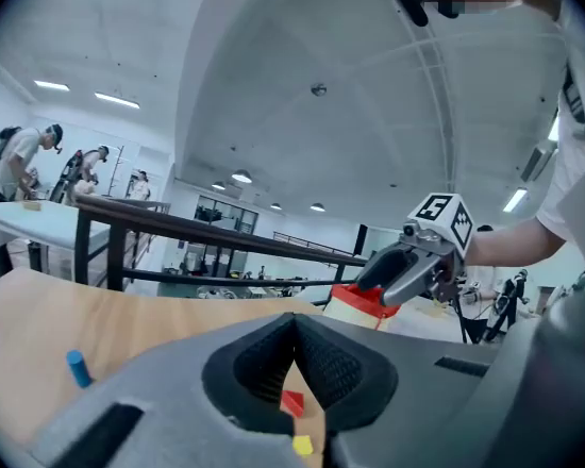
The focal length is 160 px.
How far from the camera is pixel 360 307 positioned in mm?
338

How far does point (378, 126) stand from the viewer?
2.49 meters

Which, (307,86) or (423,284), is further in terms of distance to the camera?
(307,86)

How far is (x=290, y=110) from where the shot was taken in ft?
8.64

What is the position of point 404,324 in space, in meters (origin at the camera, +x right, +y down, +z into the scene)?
(0.728, 0.591, 0.834)

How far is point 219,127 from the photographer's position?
134.02 inches

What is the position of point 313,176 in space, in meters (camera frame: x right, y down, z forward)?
(0.688, -1.932, 5.139)

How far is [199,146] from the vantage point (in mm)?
4344

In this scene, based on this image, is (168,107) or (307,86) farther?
(168,107)

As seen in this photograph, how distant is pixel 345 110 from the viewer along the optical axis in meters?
2.37

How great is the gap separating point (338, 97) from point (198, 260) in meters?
7.49

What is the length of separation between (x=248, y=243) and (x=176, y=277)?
1.112ft

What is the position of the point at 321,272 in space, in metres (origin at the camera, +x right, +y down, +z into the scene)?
(1.058, 1.407, 5.661)

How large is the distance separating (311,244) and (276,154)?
3.78 m

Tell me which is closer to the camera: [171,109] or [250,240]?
[250,240]

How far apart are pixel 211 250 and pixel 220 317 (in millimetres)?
7405

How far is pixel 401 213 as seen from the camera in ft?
17.02

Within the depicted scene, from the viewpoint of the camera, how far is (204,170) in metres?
5.82

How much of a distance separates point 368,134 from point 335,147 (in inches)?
34.33

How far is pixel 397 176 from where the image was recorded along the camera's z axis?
3.82 m

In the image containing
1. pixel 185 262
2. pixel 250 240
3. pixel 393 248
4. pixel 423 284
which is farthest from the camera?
pixel 185 262

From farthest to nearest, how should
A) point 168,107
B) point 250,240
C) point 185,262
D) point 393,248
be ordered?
point 185,262, point 168,107, point 250,240, point 393,248

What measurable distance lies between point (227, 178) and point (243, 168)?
1.21 meters
